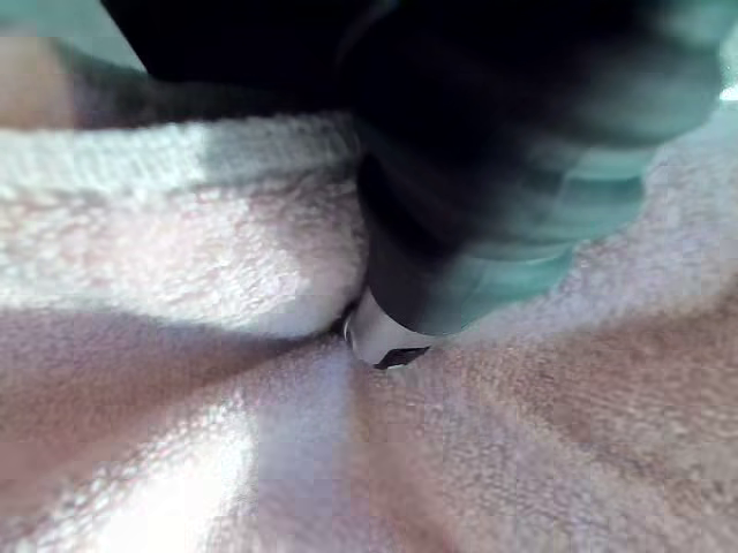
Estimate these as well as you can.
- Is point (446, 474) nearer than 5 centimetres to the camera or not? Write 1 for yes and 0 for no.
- 0
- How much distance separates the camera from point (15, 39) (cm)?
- 9.3 centimetres.
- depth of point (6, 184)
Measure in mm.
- 72 millimetres.
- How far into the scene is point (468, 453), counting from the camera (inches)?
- 3.5 inches.
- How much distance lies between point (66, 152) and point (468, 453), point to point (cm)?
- 11.5 centimetres.
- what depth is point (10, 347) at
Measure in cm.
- 8.9 centimetres.
